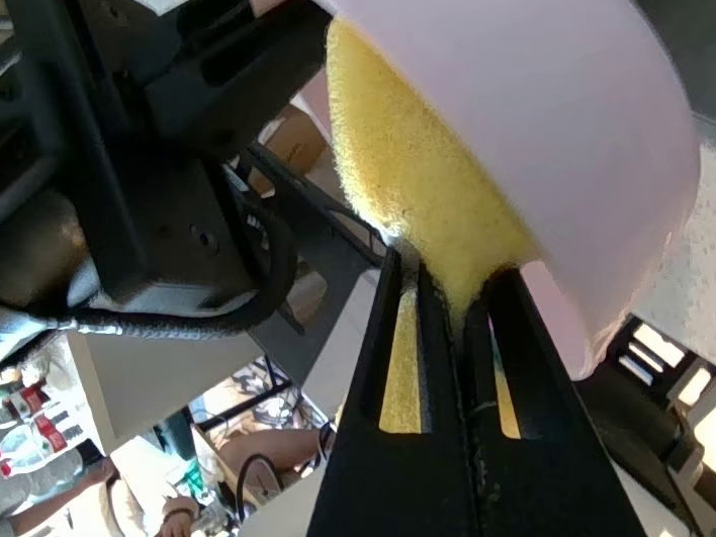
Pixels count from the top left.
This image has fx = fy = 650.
How far away does the spot at <140, 238> sit from the point where this was shot? Give it in millimetres. Roughly is fine. -> Around 172 millimetres.
What distance separates the spot at <169, 45> from the camera? Give it in millimetres. Roughly is fine. -> Estimated at 184 millimetres.
What's the distance to the spot at <270, 182> from the camera position? Give it in millimetres. Roughly is fine. -> 558 millimetres from the camera.
Determine whether the spot at <216, 311> is positioned farther from the camera than the spot at <214, 473>. -> No.
